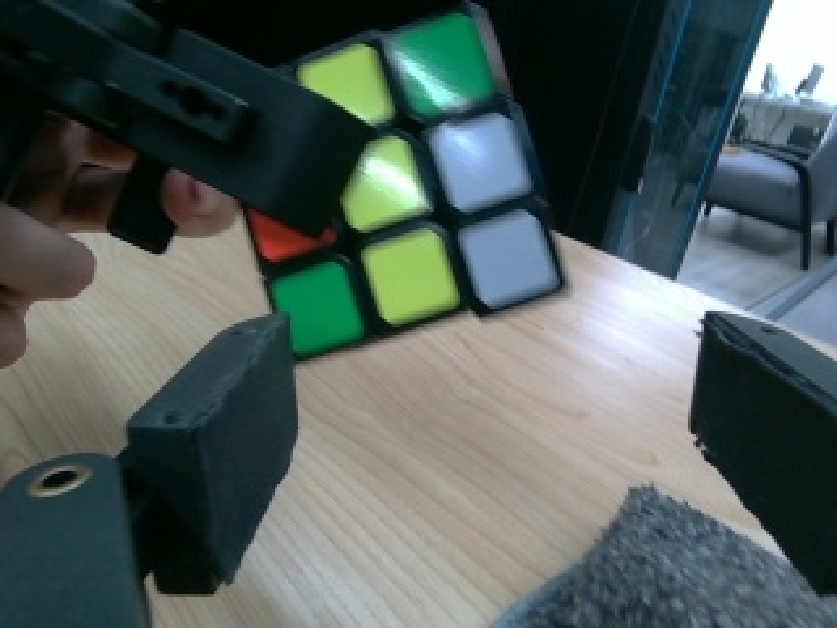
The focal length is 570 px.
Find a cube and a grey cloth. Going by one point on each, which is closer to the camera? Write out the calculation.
Cube: at (414, 236), depth ≈ 8.9 cm
Grey cloth: at (668, 561), depth ≈ 16.0 cm
Compare the depths: 8.9 < 16.0
Closer: cube
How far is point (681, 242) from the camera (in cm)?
188.1
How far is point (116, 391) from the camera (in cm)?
25.8
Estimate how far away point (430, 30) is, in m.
0.085
